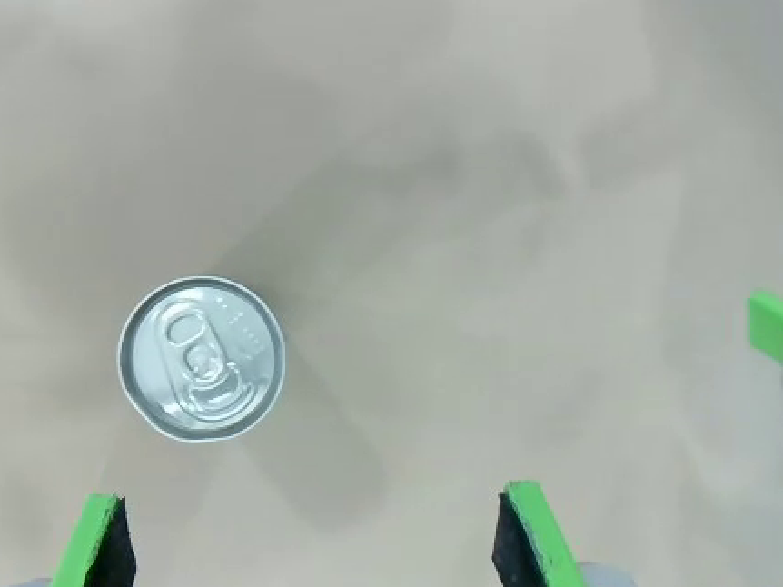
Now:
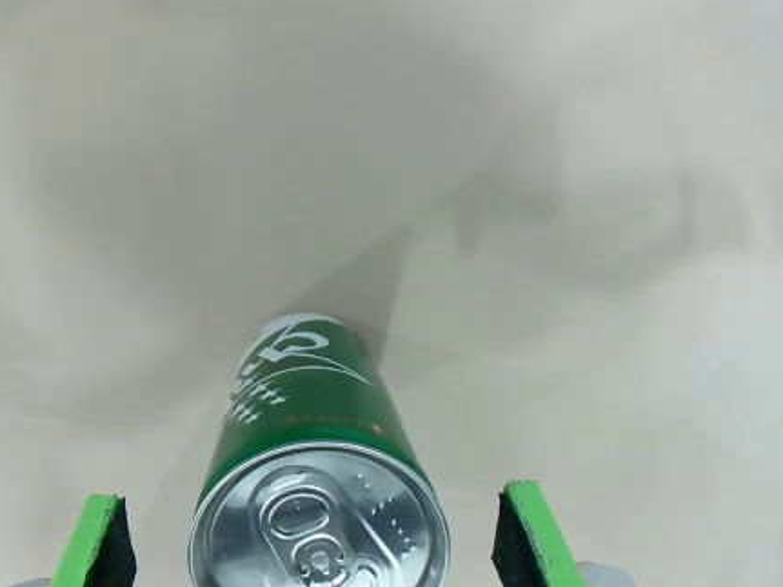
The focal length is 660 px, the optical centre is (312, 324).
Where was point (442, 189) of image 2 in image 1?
[309, 173]
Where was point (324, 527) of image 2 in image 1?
[201, 336]
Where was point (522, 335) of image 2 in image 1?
[391, 278]
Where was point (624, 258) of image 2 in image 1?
[465, 208]
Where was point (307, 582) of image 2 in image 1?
[196, 376]
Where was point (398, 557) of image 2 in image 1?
[254, 357]
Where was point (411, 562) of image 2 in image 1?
[263, 358]
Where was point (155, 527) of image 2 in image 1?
[118, 478]
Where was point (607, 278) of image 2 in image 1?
[454, 225]
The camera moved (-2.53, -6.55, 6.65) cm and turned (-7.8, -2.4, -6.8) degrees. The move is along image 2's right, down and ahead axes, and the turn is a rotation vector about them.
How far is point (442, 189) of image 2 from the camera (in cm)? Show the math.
Same point in image 1: (309, 173)
Lens distortion: small
Without the rotation = (309, 173) rotated by (7.8, 2.4, 6.8) degrees = (361, 77)
Parallax in y = 77 − 189 = -112 px
Pixels from centre = 77 − 324 = -247 px
Depth = (focal length × move down − pixels from centre × move ahead) / parallax = (660 × (-6.55) − (-247) × 6.65) / (-112) = (-4323 − (-1642.55)) / (-112) = -2680.45 / (-112) = 23.9 cm
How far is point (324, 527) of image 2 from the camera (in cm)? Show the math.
Same point in image 1: (201, 336)
Lens distortion: small
Without the rotation = (201, 336) rotated by (7.8, 2.4, 6.8) degrees = (233, 235)
Parallax in y = 235 − 527 = -292 px
Pixels from centre = 235 − 324 = -89 px
Depth = (focal length × move down − pixels from centre × move ahead) / parallax = (660 × (-6.55) − (-89) × 6.65) / (-292) = (-4323 − (-591.85)) / (-292) = -3731.15 / (-292) = 12.8 cm
